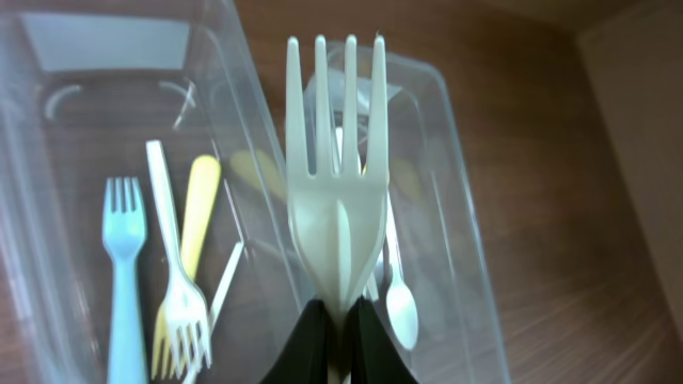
Question: Roughly how far is the blue fork at (125,288) from the yellow fork at (200,207) in the actual scene? Roughly is fine.
Answer: 8 cm.

Question: What's the distance to the white plastic fork at (336,203) from the camera position? Roughly is fine.
Answer: 9 cm.

Question: Estimate the true distance between the point at (120,196) and the white plastic fork at (336,203). Roughly is fine.
Answer: 23 cm.

Question: If I'm looking through this camera, how far away is the blue fork at (125,288)? Roughly is fine.
Answer: 24 cm.

Question: So which is further, the point at (509,175) or the yellow fork at (200,207)?
Answer: The point at (509,175).

Question: By how much does the camera's distance to the point at (662,168) exceed its distance to the point at (242,196)? Roughly is fine.
Answer: 39 cm.

Question: Which is closer to where the photo was taken from, the point at (66,73) or the point at (577,288)?
Answer: The point at (66,73).

